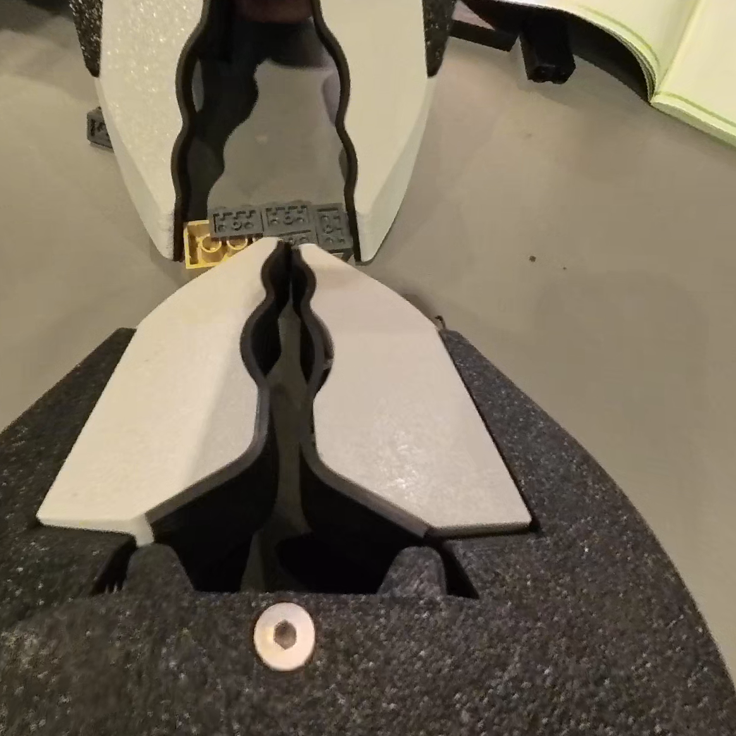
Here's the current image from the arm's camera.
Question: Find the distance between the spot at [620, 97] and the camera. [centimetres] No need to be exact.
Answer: 21 cm

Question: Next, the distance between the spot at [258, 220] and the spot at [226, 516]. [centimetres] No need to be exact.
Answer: 10 cm

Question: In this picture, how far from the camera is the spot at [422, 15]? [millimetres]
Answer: 122 mm

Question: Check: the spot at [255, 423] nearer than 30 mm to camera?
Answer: no

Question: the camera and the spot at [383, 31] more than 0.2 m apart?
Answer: no

